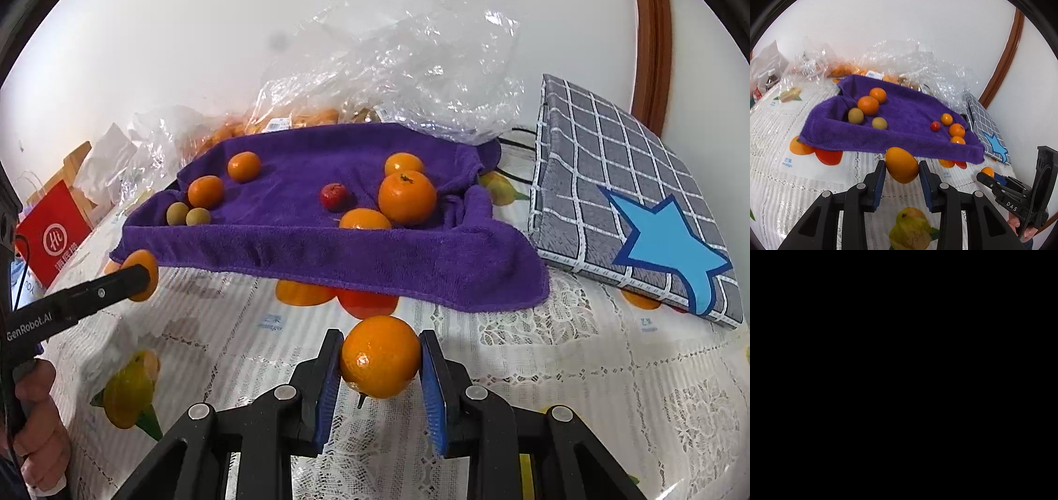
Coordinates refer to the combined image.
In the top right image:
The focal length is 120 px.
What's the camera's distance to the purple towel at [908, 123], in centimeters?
around 25.0 centimeters
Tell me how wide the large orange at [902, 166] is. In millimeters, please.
around 41 millimeters
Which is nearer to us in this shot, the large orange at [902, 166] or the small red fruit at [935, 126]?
the large orange
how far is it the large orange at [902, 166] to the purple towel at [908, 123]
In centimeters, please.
around 15.0 centimeters
